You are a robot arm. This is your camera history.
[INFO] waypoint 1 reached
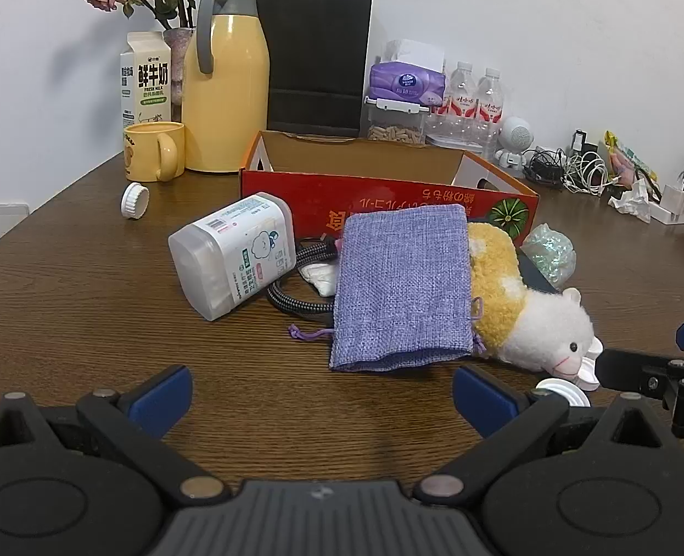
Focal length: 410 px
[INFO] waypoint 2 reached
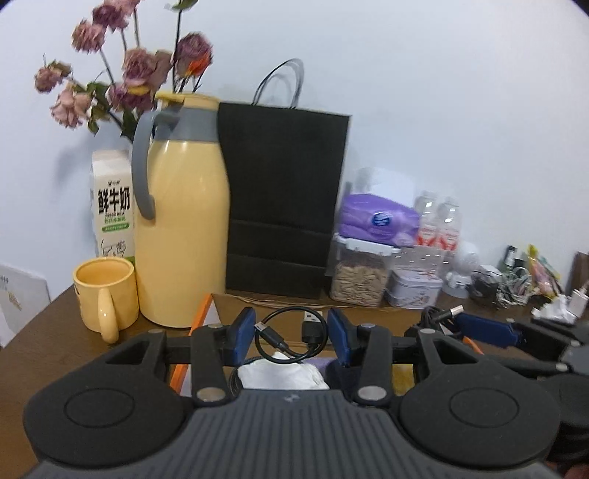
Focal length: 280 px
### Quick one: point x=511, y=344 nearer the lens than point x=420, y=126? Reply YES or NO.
YES

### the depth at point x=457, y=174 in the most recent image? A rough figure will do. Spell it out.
Fifty-five centimetres

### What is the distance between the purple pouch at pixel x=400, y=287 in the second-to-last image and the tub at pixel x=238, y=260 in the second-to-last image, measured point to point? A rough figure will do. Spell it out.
Eleven centimetres

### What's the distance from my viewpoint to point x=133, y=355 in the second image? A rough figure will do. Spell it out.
Eight centimetres

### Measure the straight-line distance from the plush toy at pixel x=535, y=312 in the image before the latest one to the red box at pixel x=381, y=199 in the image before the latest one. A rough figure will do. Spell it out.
Twenty centimetres

